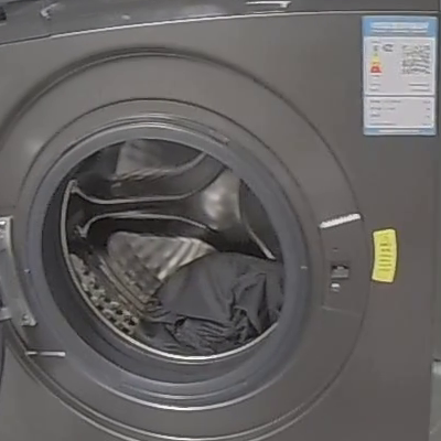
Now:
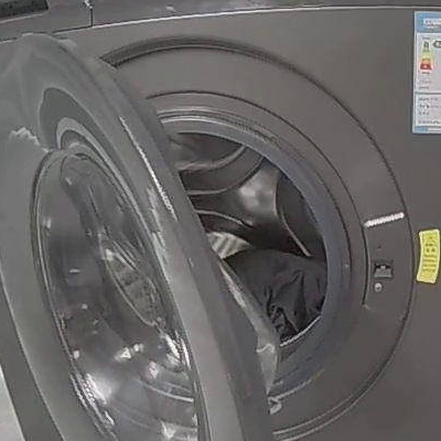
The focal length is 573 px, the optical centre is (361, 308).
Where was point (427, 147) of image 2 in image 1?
[379, 148]
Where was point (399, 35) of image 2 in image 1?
[349, 40]
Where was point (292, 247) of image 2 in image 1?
[255, 250]
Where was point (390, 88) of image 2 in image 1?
[341, 92]
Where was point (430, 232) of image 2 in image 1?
[385, 232]
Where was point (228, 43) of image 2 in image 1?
[183, 51]
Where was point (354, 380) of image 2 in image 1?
[315, 380]
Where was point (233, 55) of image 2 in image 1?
[188, 62]
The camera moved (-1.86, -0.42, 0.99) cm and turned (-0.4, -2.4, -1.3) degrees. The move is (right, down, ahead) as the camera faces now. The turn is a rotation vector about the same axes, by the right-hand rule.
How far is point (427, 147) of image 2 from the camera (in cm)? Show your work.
In image 1: (379, 148)
Lens distortion: too large to triangulate
Depth by eye ≈ 51.9 cm
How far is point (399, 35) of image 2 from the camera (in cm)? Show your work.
In image 1: (349, 40)
Lens distortion: too large to triangulate
Depth by eye ≈ 47.7 cm
